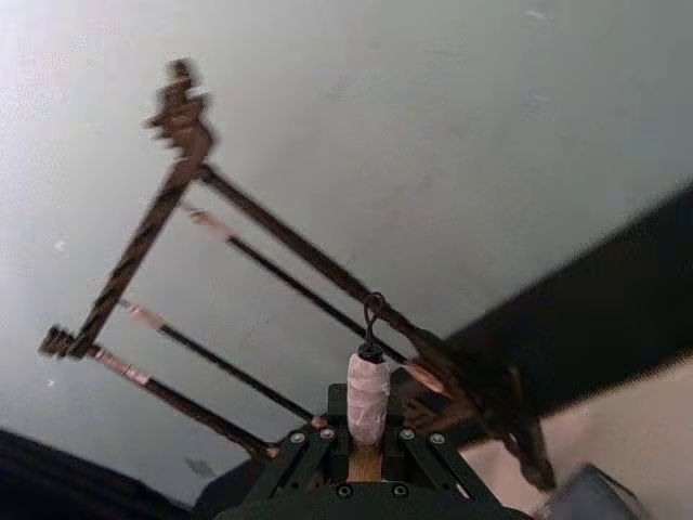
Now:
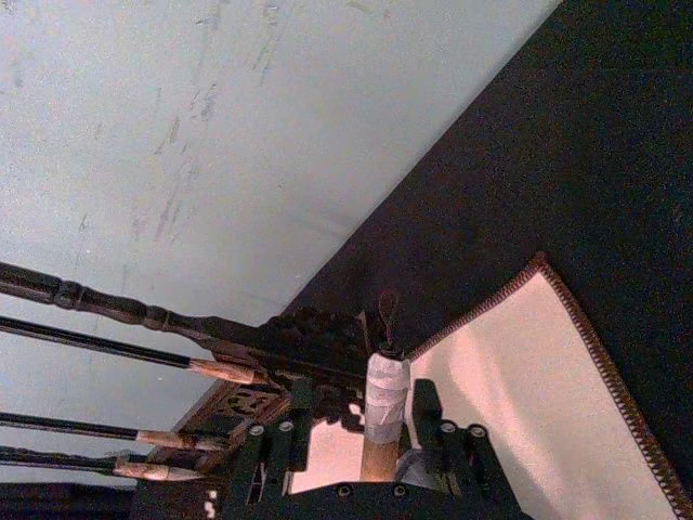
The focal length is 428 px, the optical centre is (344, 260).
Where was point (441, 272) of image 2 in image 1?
[593, 347]
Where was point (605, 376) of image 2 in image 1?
out of view
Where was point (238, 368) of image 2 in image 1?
[433, 377]
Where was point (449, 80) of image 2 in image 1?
[617, 202]
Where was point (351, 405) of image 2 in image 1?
[510, 433]
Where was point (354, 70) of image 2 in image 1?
[545, 181]
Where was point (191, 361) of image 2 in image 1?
[405, 360]
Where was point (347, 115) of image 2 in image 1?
[527, 212]
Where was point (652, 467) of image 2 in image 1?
out of view
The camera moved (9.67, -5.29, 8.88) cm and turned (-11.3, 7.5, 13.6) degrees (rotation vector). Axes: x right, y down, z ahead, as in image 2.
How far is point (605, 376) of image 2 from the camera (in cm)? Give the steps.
In image 1: out of view, so can't triangulate
Depth ≈ 18.0 cm
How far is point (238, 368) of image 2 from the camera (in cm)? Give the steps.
In image 1: (433, 377)
Lens distortion: small
Corrected for the turn = (433, 377) rotated by (11.3, -7.5, -13.6) degrees = (388, 273)
Parallax in x = 388 - 238 = 150 px
Pixels from centre = 388 - 344 = 44 px
Depth = (focal length · move right - pixels from centre · move ahead) / parallax = (428 · 9.67 - 44 · 8.88) / 150 = (4138.76 - 390.72) / 150 = 3748.04 / 150 = 25.0 cm
